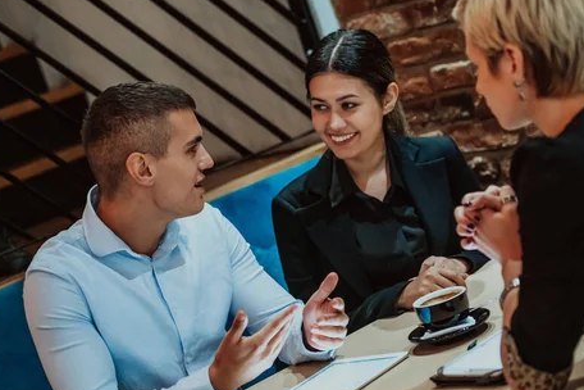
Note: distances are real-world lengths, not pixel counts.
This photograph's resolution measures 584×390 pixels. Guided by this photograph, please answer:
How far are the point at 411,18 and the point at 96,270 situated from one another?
1449 millimetres

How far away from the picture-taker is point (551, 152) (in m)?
1.38

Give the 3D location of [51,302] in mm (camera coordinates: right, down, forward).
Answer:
(-502, 224, 2037)

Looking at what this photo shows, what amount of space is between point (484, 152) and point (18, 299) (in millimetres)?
1506

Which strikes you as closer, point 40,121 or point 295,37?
point 295,37

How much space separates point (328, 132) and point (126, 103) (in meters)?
0.56

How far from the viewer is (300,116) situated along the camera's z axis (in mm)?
3972

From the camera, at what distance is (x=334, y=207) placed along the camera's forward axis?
2.56 metres

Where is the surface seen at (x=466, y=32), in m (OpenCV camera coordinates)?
(0.28, -0.26, 1.55)

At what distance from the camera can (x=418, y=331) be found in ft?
6.31

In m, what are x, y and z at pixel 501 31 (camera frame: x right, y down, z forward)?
(0.32, -0.25, 1.47)

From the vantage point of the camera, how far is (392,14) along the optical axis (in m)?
3.13

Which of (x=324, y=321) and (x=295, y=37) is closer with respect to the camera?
(x=324, y=321)

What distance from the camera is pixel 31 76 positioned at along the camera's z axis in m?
4.86

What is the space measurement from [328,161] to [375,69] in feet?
0.91

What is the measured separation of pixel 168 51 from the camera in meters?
3.52

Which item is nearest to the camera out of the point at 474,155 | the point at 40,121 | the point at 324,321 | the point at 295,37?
the point at 324,321

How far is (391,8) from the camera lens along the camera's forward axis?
313 cm

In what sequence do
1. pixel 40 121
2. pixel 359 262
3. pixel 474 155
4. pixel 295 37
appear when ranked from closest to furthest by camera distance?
1. pixel 359 262
2. pixel 474 155
3. pixel 295 37
4. pixel 40 121

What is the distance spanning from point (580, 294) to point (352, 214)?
1.25 m

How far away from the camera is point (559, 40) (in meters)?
1.43

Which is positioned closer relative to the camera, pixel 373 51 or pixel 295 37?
pixel 373 51

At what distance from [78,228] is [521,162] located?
1163 mm
